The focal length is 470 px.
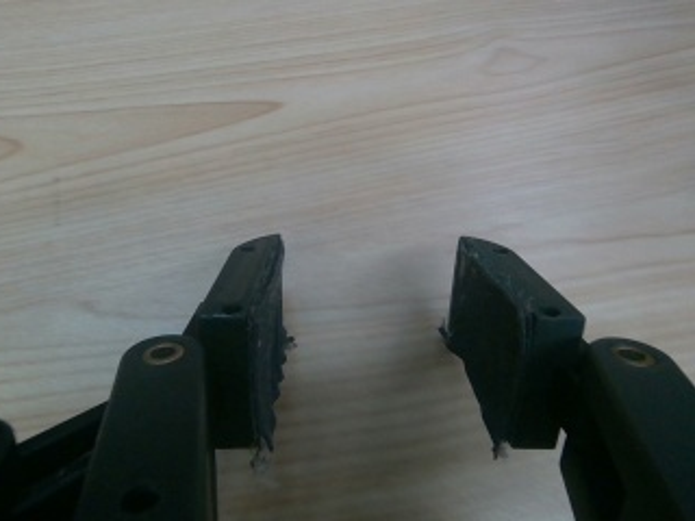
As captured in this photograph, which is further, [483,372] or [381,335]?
[381,335]

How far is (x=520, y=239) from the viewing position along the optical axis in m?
0.126

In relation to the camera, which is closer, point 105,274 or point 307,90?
point 105,274

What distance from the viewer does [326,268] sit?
4.62 inches

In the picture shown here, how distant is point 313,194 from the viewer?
0.412ft

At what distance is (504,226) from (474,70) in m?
0.055

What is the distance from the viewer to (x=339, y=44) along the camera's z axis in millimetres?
148

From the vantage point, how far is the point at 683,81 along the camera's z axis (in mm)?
155

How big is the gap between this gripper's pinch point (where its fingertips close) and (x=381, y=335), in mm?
11

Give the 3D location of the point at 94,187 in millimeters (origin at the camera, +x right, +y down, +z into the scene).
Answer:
(-66, -19, 120)

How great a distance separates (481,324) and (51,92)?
5.20 inches

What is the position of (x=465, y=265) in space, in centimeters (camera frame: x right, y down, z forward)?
(2.2, 0.1, 9.1)

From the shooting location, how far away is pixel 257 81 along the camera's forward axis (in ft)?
0.456

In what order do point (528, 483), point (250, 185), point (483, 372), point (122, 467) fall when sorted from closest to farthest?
1. point (122, 467)
2. point (483, 372)
3. point (528, 483)
4. point (250, 185)

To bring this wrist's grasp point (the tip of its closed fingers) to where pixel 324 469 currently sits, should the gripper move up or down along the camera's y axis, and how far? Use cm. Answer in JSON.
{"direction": "down", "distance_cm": 3.7}

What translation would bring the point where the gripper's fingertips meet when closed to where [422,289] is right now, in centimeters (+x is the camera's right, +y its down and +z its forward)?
(1.4, 0.0, 0.4)

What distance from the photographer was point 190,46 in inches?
5.59

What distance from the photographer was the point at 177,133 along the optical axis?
0.129 metres

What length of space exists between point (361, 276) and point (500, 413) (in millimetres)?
51

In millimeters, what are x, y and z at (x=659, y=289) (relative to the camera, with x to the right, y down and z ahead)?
(80, 8, 124)

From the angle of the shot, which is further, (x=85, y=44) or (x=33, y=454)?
(x=85, y=44)

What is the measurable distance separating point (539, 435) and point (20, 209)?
4.98 inches

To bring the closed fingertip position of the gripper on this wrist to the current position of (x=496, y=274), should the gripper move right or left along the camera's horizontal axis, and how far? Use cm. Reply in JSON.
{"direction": "right", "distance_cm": 2.1}

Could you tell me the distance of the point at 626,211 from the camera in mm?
133

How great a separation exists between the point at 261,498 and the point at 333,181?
0.078 m

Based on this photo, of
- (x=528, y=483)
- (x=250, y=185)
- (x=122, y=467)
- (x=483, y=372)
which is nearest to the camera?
(x=122, y=467)
